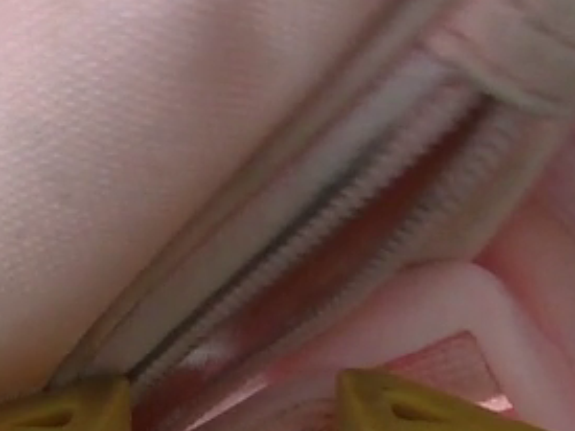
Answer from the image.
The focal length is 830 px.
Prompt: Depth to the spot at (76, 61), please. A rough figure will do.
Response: 7 cm

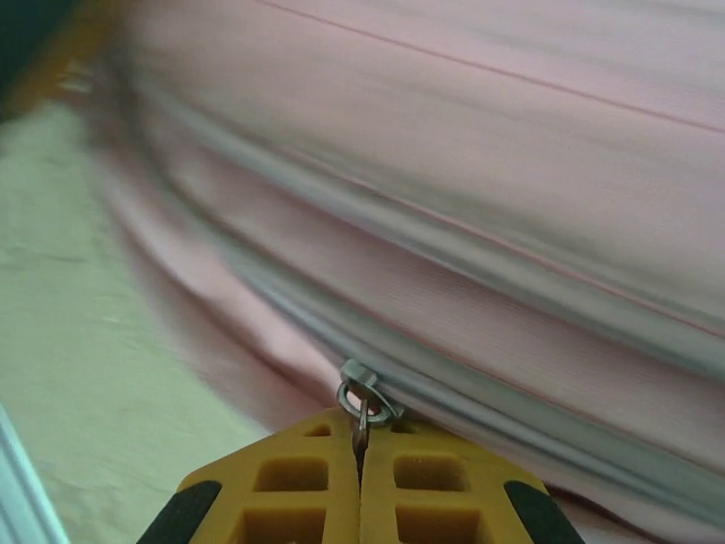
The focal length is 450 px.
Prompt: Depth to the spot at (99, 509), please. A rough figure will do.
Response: 26 cm

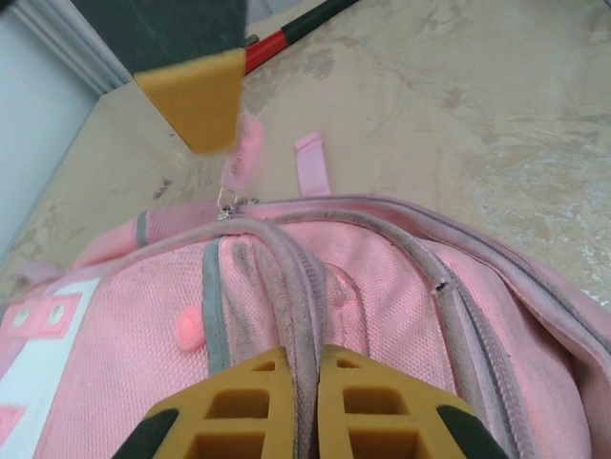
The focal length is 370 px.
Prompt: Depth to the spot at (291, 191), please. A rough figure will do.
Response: 32 cm

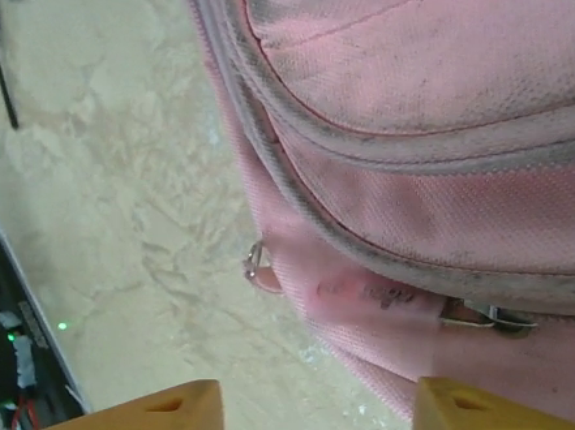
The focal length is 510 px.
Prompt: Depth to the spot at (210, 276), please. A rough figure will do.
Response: 24 cm

